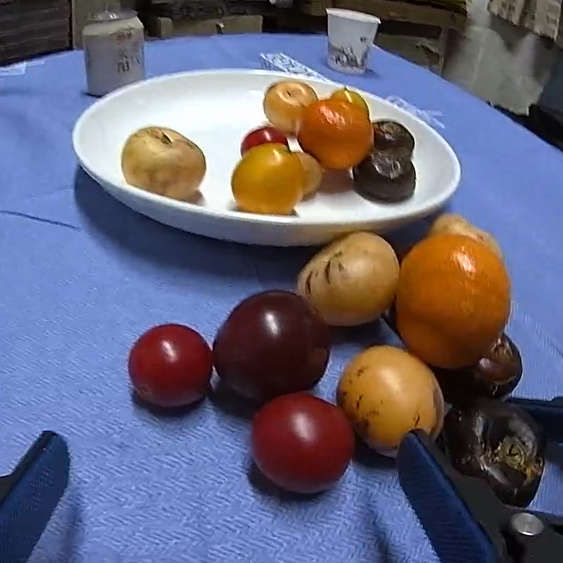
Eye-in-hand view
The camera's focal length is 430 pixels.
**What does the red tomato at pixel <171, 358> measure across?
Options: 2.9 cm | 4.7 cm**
2.9 cm

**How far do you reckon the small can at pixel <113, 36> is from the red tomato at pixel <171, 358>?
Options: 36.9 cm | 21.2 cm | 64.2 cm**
36.9 cm

